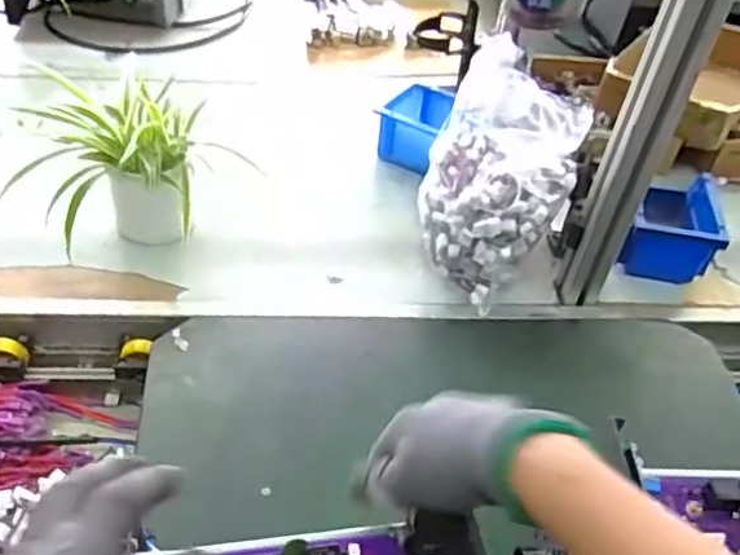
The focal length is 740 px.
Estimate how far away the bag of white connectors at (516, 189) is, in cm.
80.9
